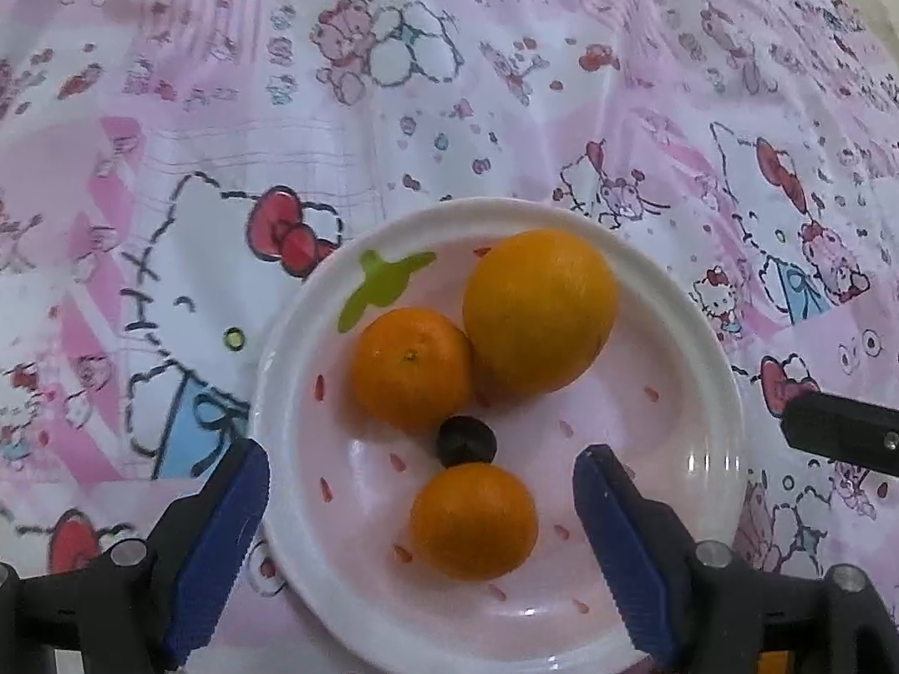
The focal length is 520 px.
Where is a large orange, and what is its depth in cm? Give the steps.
Pixel: (413, 359)
Edge pixels: (411, 307), (411, 433)
Size in pixels = 433 − 307 = 126 px
Real size ≈ 4.5 cm
Distance = focal length × real size ÷ size in pixels = 520 × 4.5 ÷ 126 = 18.6 cm
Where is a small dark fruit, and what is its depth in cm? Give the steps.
Pixel: (464, 438)
Edge pixels: (436, 441), (496, 441)
Size in pixels = 496 − 436 = 60 px
Real size ≈ 2.2 cm
Distance = focal length × real size ÷ size in pixels = 520 × 2.2 ÷ 60 = 19.1 cm
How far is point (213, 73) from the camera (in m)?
0.24
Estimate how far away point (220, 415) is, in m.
0.17
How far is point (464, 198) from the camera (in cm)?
23.4
